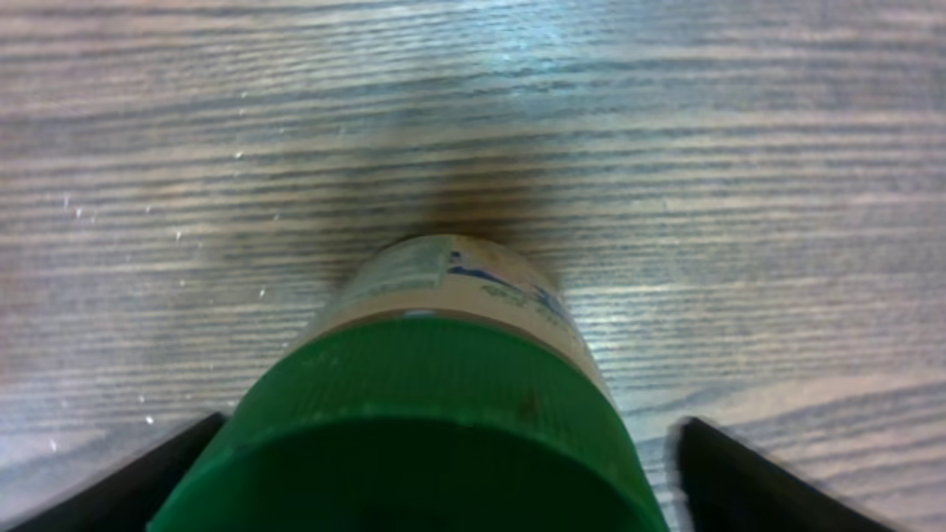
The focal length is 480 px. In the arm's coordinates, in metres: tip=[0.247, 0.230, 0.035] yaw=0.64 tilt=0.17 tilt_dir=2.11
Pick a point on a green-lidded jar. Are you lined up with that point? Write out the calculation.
Green-lidded jar: pixel (429, 421)
Spot straight below the gripper: (466, 348)
Offset right in the image ≈ -0.005 m
Offset up in the image ≈ 0.029 m (measured in the arm's xy plane; from this camera angle, the point appears below the landing spot)
Image right, in the arm's axes = (cos(yaw), sin(yaw)) = (cos(0.64), sin(0.64)) = (0.802, 0.597)
Image up, in the arm's axes = (-sin(yaw), cos(yaw)) = (-0.597, 0.802)
Move = offset right * image right + offset up * image up = -0.005 * (0.802, 0.597) + 0.029 * (-0.597, 0.802) = (-0.021, 0.020) m
New position = tip + move = (0.247, 0.230) + (-0.021, 0.020) = (0.226, 0.250) m
Distance to move = sqrt((-0.021)^2 + 0.020^2) = 0.029 m
Lined up (within 0.02 m)? 0.029 >= 0.02, so no
